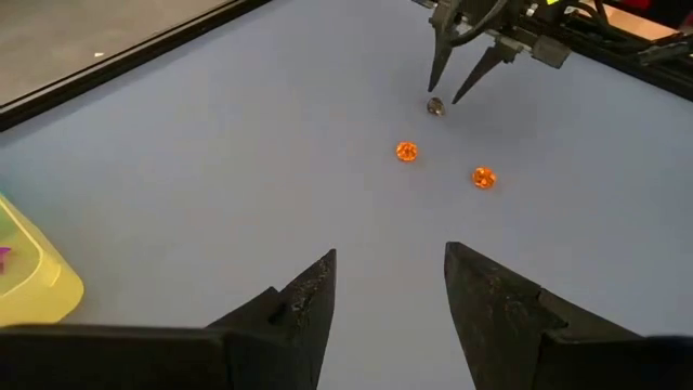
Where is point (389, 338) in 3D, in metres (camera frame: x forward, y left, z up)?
(0.289, -0.033, -0.115)

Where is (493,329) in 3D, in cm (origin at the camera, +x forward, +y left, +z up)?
(7.5, -3.1, -2.8)

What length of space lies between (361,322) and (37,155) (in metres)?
0.397

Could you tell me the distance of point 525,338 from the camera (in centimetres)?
6.4

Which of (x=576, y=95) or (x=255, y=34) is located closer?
(x=576, y=95)

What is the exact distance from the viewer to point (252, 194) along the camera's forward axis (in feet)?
1.198

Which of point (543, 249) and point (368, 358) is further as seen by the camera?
point (543, 249)

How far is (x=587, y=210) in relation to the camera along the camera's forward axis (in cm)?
36.8

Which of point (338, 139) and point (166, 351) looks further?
point (338, 139)

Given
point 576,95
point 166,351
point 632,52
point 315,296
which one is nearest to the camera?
point 166,351

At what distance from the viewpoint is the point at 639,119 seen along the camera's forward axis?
451 millimetres

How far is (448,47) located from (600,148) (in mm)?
226

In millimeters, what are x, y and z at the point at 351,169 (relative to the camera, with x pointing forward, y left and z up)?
(388, -2, 32)

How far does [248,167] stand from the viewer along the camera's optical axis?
385 millimetres

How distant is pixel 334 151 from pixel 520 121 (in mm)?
240

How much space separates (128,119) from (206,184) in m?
0.149

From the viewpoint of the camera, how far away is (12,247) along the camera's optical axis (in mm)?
320

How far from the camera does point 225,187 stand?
36.8 centimetres

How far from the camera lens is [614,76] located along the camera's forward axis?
0.500 metres

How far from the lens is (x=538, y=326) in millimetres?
60

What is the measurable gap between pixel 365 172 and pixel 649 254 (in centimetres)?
29.4

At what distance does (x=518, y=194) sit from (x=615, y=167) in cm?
13.5

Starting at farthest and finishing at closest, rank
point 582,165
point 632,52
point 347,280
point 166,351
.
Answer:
point 632,52 → point 582,165 → point 347,280 → point 166,351
